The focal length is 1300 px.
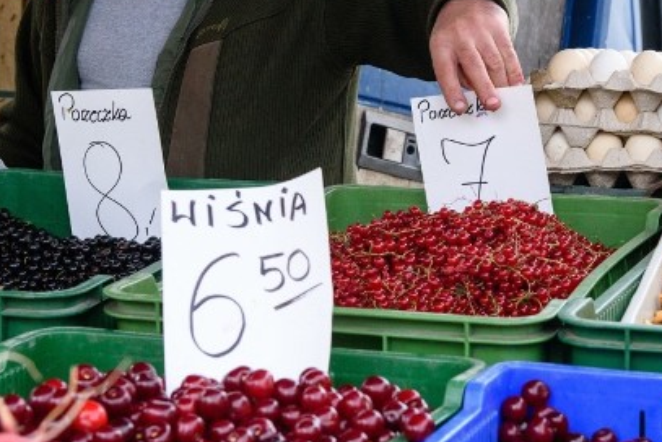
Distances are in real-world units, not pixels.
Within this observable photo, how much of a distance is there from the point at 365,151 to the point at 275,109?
3.42 ft

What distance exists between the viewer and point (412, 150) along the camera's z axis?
4.79m

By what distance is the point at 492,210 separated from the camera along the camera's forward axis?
2755 mm

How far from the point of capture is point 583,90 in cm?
355

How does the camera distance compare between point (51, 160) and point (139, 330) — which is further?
point (51, 160)

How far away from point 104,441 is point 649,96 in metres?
2.18

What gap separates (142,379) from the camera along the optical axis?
6.30 feet

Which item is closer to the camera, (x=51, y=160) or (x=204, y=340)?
(x=204, y=340)

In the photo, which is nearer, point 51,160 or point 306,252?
point 306,252

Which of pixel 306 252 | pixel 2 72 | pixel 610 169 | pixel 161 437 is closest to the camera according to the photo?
pixel 161 437

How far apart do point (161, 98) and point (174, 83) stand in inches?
2.1

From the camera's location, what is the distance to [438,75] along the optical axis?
287 cm

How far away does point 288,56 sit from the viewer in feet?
11.8

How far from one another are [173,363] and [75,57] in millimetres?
2024

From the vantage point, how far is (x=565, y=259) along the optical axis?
101 inches

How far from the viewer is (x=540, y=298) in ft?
7.87

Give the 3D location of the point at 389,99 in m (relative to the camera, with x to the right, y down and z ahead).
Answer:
(0.21, -0.44, 4.69)

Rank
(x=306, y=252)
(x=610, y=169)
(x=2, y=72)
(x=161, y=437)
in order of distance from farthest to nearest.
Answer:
1. (x=2, y=72)
2. (x=610, y=169)
3. (x=306, y=252)
4. (x=161, y=437)

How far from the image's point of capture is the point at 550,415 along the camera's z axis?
75.6 inches

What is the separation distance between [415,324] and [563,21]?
3.29 meters

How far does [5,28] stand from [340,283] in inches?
130

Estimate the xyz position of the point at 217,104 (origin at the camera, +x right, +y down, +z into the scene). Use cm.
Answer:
(-31, -32, 356)

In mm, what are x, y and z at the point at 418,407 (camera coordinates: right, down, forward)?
(121, 256, 1796)
